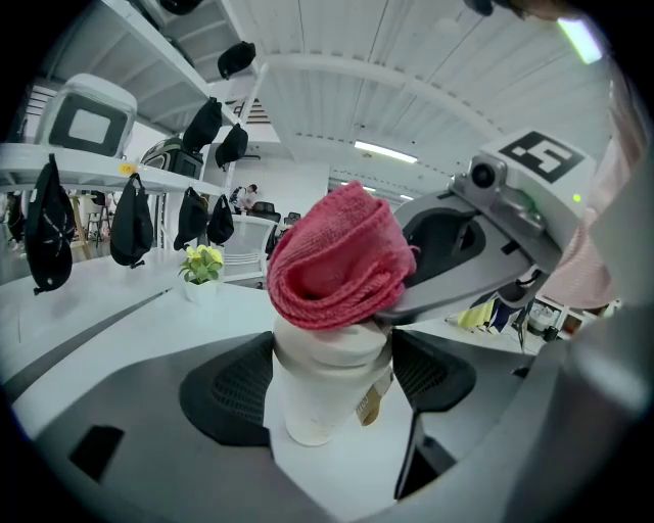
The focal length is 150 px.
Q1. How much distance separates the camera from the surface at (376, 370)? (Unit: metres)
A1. 0.071 m

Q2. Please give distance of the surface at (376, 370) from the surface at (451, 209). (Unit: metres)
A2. 0.138 m

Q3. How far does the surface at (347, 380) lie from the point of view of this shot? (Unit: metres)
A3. 0.068 m

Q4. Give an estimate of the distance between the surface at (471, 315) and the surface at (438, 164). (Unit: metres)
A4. 3.435 m

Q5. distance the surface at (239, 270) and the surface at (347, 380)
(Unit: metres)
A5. 1.268 m

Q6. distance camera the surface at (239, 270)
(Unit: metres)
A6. 1.105 m

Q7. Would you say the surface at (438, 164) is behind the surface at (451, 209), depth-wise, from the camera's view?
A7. yes

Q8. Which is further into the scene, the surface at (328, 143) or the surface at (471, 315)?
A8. the surface at (328, 143)

